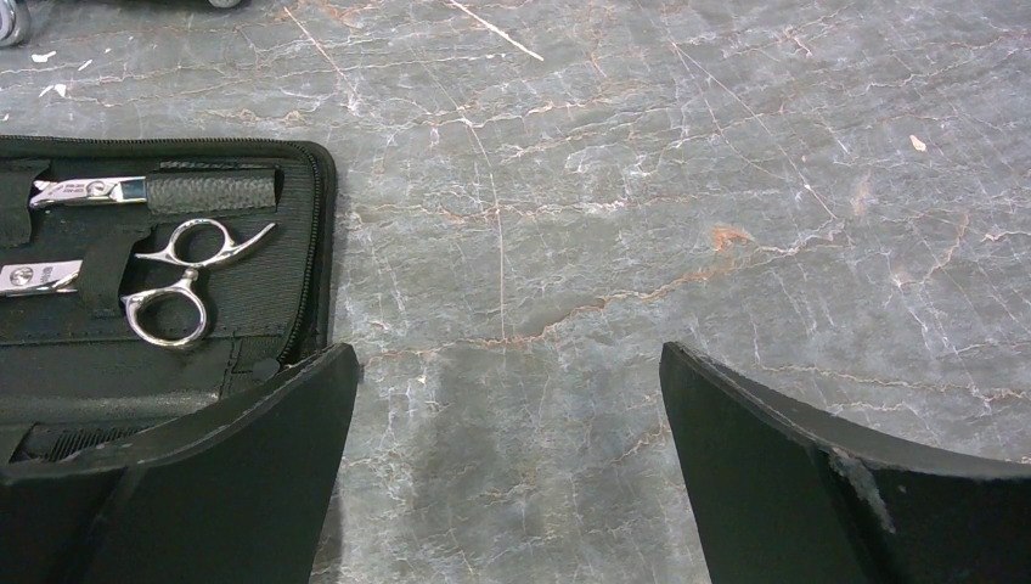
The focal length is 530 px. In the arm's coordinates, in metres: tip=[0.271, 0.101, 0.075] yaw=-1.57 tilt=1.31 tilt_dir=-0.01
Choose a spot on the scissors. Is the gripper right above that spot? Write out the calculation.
Scissors: pixel (27, 279)
Going straight down, the gripper lands at: (504, 404)
Gap right in the picture ≈ -0.190 m
Gap up in the picture ≈ 0.043 m
Picture right, in the arm's axes = (cos(yaw), sin(yaw)) = (cos(-1.57), sin(-1.57)) = (0.001, -1.000)
Picture up, in the arm's axes = (-sin(yaw), cos(yaw)) = (1.000, 0.001)
Move = gap right · picture right + gap up · picture up = -0.190 · (0.001, -1.000) + 0.043 · (1.000, 0.001) = (0.043, 0.190) m
New position = tip + move = (0.271, 0.101) + (0.043, 0.190) = (0.314, 0.291) m
Length of the move = √(0.043² + 0.190²) = 0.195 m
Lined up (within 0.02 m)? 0.195 ≥ 0.02, so no
